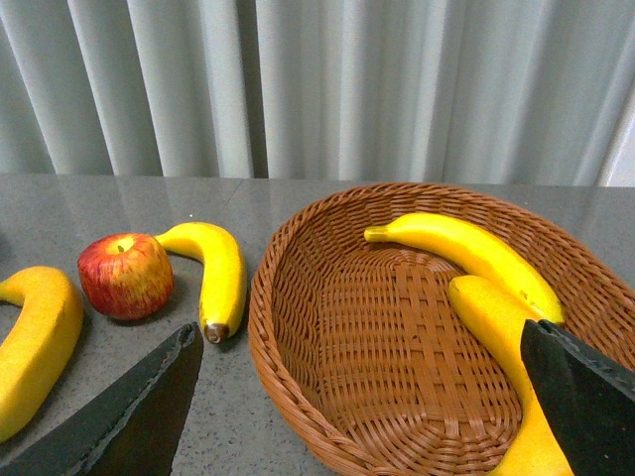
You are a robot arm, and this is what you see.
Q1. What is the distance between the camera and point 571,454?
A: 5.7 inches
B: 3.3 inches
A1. B: 3.3 inches

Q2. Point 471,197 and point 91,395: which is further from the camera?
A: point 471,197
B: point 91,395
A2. A: point 471,197

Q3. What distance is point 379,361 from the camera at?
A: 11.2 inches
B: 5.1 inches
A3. A: 11.2 inches

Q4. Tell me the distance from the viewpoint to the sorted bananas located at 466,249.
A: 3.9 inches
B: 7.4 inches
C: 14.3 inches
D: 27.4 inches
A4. C: 14.3 inches

